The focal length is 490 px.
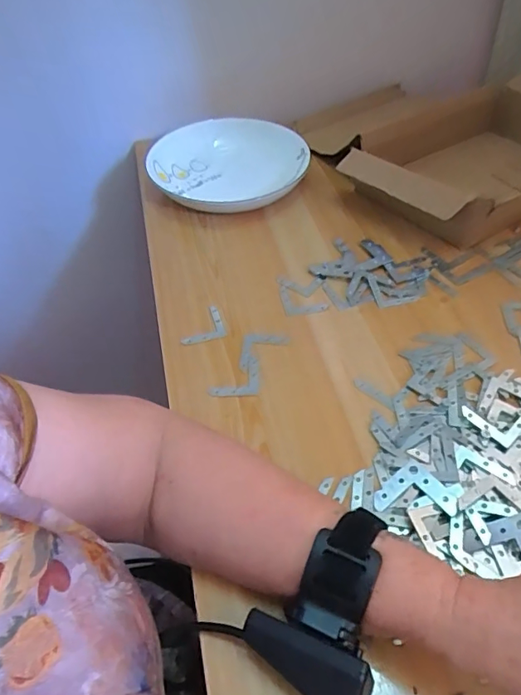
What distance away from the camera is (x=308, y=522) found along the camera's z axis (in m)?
0.269

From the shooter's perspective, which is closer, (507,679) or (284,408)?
(507,679)

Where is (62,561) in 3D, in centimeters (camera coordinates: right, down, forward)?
(-7.9, 8.5, 19.6)

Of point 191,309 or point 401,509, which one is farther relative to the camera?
point 191,309

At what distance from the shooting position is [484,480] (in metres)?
0.346

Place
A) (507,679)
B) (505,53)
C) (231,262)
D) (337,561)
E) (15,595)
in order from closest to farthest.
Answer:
(15,595) < (507,679) < (337,561) < (231,262) < (505,53)

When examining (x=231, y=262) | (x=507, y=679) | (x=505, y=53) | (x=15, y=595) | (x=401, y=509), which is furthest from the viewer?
(x=505, y=53)

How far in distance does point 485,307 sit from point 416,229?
4.71 inches

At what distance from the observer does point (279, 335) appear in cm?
45.7

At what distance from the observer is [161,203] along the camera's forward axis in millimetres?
554

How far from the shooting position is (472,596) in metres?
0.237

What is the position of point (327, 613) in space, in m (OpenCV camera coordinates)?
(0.035, 0.141, 0.261)

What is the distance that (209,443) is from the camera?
12.05 inches

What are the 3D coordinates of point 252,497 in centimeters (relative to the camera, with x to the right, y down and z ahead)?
(-0.4, 8.4, 27.7)

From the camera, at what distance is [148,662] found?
207 millimetres

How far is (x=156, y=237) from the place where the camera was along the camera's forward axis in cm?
52.2

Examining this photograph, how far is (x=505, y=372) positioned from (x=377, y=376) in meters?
0.110

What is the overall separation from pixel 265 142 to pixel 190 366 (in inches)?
14.49

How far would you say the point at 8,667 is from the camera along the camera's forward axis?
0.163 metres

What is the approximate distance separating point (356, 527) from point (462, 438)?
0.481ft

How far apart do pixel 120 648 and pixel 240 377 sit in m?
0.254

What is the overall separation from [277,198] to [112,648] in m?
0.523

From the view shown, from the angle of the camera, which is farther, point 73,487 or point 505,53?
point 505,53
